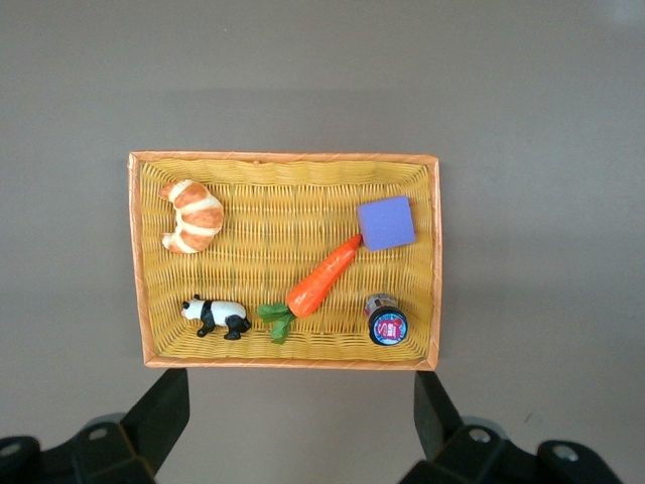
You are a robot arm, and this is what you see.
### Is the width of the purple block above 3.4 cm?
Yes

